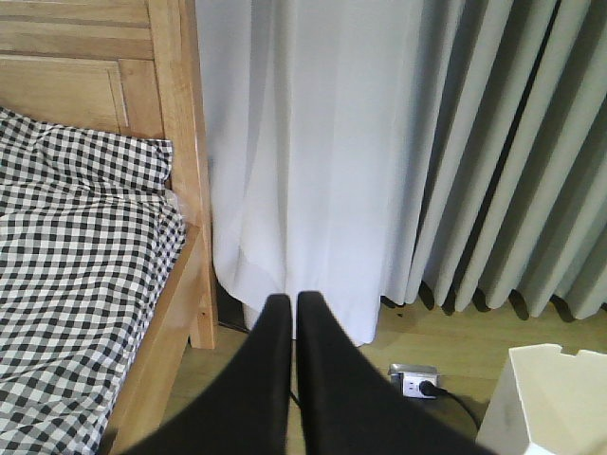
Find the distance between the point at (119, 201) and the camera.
0.816 m.

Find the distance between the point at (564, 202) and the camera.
1.197 m.

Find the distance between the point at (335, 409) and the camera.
0.069 m.

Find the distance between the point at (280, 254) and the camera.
1.070 m.

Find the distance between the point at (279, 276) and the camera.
1.094 m.

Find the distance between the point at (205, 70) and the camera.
0.927 m.

